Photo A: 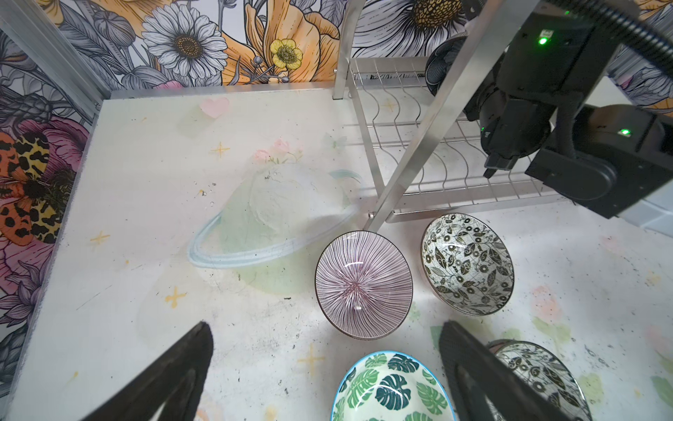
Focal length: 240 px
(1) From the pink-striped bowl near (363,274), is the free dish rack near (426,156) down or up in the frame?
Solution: up
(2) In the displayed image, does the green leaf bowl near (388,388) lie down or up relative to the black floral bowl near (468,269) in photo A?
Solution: down
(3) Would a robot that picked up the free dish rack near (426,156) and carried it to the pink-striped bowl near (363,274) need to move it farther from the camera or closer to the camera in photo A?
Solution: farther
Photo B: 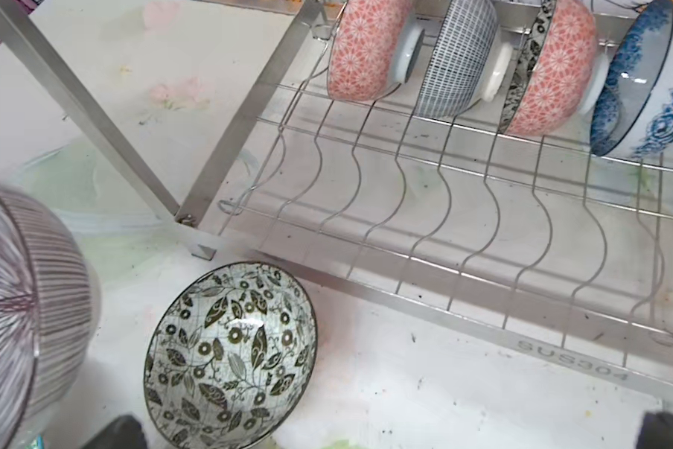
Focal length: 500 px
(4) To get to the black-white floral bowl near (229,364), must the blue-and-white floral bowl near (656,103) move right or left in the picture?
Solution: left
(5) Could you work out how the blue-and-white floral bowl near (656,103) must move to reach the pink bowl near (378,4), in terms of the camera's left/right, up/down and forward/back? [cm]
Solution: left: 18.4 centimetres, up: 7.9 centimetres, forward: 6.6 centimetres
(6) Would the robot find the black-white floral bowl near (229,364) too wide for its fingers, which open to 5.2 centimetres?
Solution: yes
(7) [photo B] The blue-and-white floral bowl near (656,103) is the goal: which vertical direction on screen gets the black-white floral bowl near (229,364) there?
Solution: up
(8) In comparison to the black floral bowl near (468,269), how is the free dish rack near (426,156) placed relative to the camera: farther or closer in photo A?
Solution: closer
